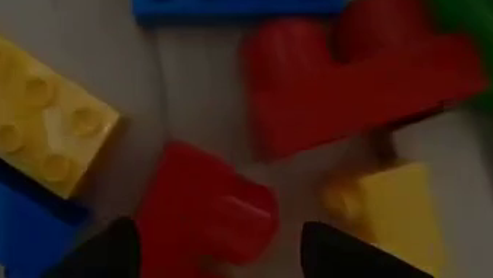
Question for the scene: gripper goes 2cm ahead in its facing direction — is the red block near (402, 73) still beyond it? yes
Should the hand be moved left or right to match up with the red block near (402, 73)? right
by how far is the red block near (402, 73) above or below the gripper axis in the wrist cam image up 3.2cm
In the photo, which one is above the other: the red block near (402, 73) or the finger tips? the red block near (402, 73)
